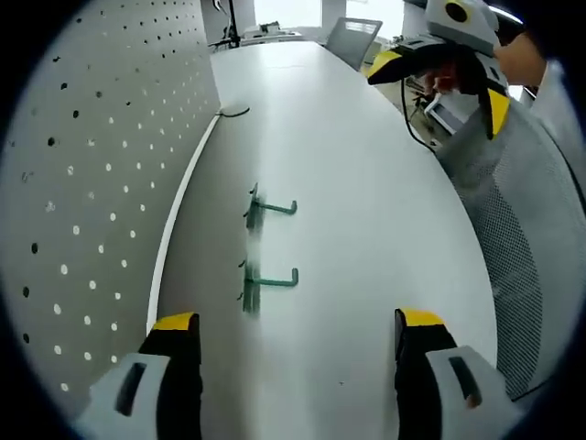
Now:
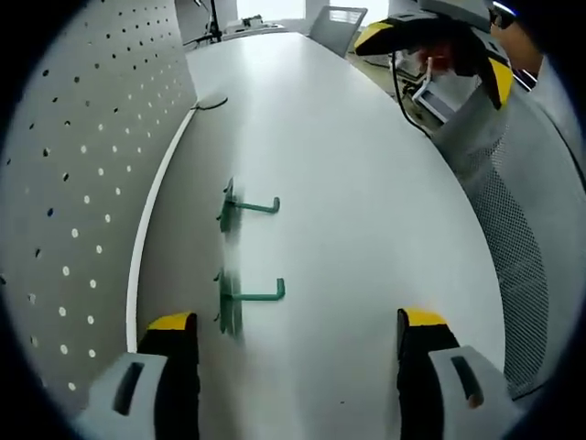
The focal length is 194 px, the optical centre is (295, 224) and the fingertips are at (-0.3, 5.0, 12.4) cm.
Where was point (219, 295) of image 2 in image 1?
[243, 278]
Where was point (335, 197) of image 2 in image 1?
[345, 203]
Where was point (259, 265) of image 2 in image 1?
[277, 257]
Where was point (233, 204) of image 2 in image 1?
[257, 205]
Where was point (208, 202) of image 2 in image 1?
[234, 202]
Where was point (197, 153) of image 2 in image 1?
[221, 160]
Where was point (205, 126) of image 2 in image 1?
[229, 133]
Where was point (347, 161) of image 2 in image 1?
[357, 172]
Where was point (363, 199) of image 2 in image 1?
[369, 206]
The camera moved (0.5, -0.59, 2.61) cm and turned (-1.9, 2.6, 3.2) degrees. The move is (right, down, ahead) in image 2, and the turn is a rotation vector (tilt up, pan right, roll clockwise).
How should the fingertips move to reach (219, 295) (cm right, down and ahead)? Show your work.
In image 1: (243, 278)
Lens distortion: too large to triangulate
Depth by eye ≈ 10.9 cm
Right of the camera ≈ -4.7 cm
Down from the camera ≈ 4.5 cm
From the fingertips = (right, down, depth) − fingertips = (-4.7, 4.5, 10.9) − (-0.3, 5.0, 12.4) = (-4.4, -0.5, -1.5) cm
Is that point where the fingertips would close? maybe
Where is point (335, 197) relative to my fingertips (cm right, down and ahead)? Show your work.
In image 1: (345, 203)
Lens distortion: small
Corrected for the turn = (345, 203) rotated by (1.9, -2.6, -3.2) degrees = (334, 194)
Parallax in y = 194 − 197 = -3 px, too small to triangulate
Depth by eye ≈ 16.1 cm
Right of the camera = (x − centre x) × depth ÷ focal length = (335 − 295) × 16.1 ÷ 194 = 3.3 cm
Down from the camera = (y − centre y) × depth ÷ focal length = (197 − 224) × 16.1 ÷ 194 = -2.2 cm
From the fingertips = (right, down, depth) − fingertips = (3.3, -2.2, 16.1) − (-0.3, 5.0, 12.4) = (3.6, -7.2, 3.7) cm
Is that point where the fingertips would close? no
